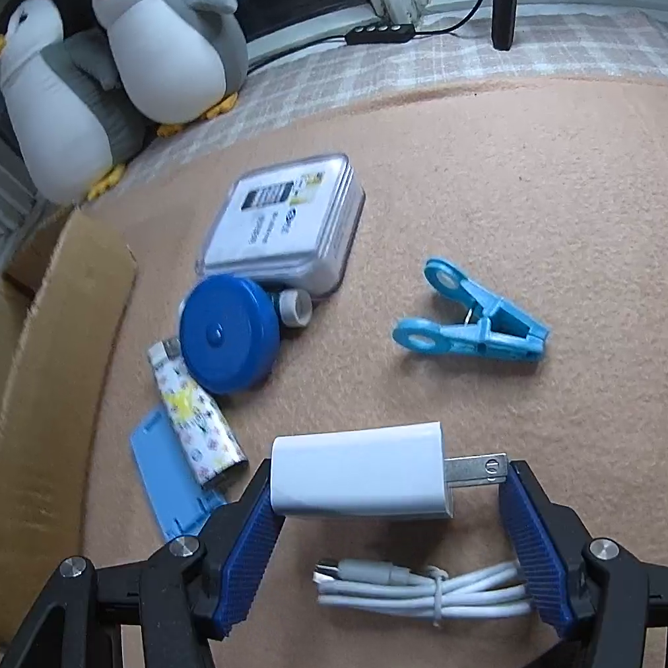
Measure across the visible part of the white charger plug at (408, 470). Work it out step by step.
True size ≈ 6.4 cm
Edges: (270, 475), (506, 467)
Size in the image = sqrt((506 - 270)^2 + (475 - 467)^2) = 236 px
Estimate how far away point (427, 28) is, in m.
0.27
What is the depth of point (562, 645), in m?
0.10
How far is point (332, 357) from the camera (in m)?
0.16
